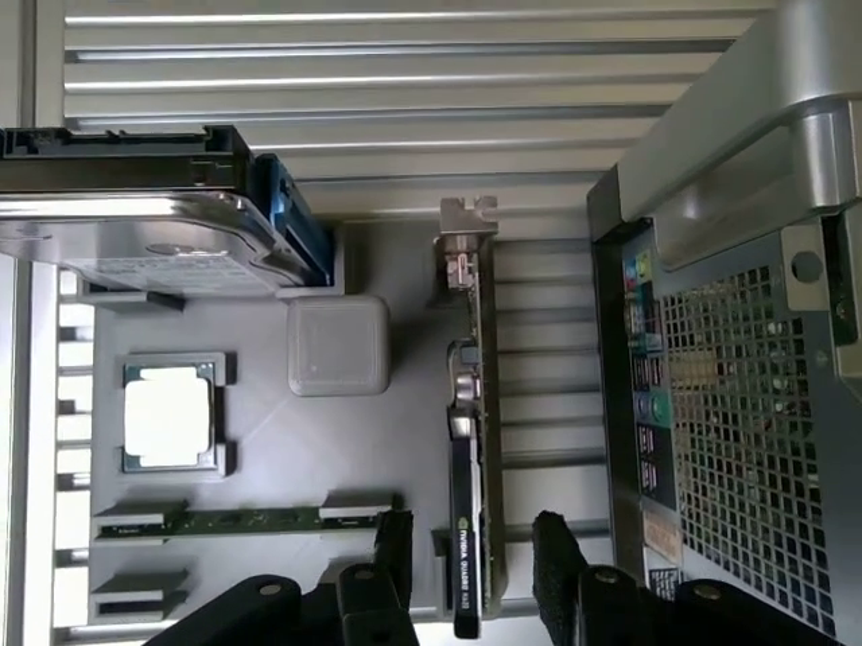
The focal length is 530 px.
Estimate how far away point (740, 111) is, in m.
0.158
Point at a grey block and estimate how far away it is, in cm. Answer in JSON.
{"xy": [338, 346], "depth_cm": 14.9}
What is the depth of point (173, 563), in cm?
27.6
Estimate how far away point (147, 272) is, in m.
0.215
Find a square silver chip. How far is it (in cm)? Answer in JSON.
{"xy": [170, 413], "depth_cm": 26.8}
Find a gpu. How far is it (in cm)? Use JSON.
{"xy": [472, 443], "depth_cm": 21.2}
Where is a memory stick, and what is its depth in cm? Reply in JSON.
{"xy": [243, 520], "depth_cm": 26.6}
